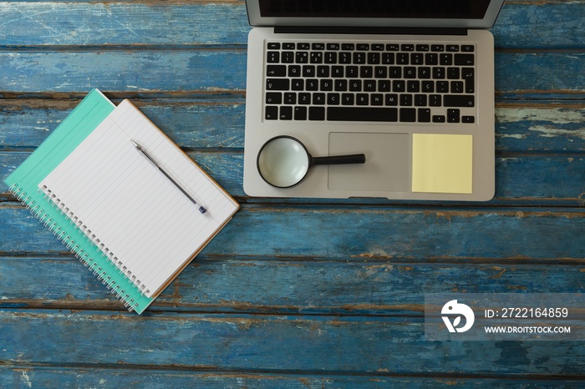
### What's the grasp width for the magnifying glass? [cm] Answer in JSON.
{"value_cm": 6.4}

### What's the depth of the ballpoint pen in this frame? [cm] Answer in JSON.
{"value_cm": 99.6}

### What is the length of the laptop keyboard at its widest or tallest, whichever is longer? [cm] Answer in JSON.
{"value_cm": 27.5}

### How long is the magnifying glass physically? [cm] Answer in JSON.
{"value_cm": 14.1}

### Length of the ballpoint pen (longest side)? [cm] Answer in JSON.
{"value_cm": 13.5}

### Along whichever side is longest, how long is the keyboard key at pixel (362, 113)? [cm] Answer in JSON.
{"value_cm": 9.2}

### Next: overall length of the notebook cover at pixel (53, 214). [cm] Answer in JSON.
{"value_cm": 26.3}

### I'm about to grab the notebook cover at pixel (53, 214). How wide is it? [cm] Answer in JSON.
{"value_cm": 17.4}

